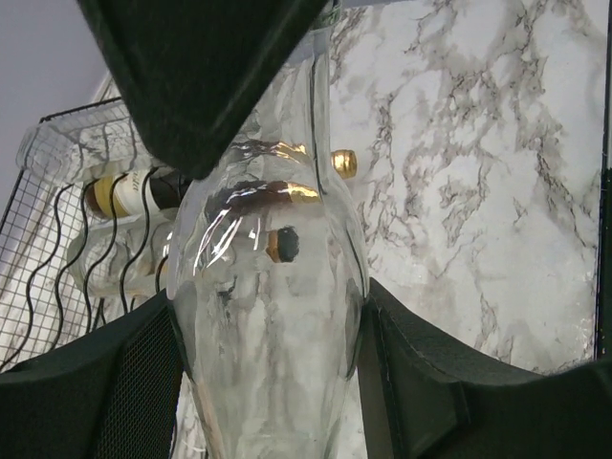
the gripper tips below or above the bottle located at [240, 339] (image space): above
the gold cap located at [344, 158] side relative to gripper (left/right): right
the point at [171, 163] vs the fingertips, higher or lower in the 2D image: higher
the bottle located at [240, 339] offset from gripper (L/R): left: 0.7 centimetres
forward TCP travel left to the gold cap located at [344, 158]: 23.3 centimetres
